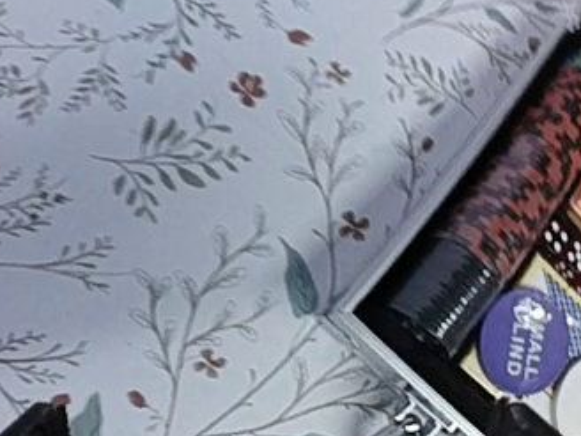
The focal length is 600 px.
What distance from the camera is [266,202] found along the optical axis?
0.864 ft

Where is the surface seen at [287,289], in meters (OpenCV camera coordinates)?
(-0.001, 0.030, 0.256)

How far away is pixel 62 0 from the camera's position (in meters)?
0.264

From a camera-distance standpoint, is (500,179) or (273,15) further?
(273,15)

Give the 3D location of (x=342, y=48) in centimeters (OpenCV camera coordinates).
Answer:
(2.6, -8.4, 29.1)

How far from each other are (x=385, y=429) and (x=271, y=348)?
58 millimetres

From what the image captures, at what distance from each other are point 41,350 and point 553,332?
0.214 metres

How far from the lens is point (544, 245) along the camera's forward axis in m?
0.266

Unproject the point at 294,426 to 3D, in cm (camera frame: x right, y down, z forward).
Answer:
(0.2, 8.7, 24.3)

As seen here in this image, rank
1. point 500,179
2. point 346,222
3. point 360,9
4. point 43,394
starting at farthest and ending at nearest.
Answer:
point 360,9 → point 346,222 → point 500,179 → point 43,394

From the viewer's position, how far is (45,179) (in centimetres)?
24.3

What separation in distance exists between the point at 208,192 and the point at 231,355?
0.230 feet

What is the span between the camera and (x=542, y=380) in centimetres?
23.9

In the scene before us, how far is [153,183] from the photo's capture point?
25.4 centimetres

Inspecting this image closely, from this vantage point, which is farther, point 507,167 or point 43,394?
point 507,167

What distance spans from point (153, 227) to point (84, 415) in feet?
0.274

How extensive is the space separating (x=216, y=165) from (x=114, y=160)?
4.5cm

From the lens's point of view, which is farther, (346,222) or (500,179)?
(346,222)

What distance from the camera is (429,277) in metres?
0.228

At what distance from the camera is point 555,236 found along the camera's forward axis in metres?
0.269

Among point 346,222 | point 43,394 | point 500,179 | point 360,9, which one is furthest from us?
point 360,9

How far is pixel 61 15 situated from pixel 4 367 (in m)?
0.163

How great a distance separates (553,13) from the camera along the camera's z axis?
0.332m
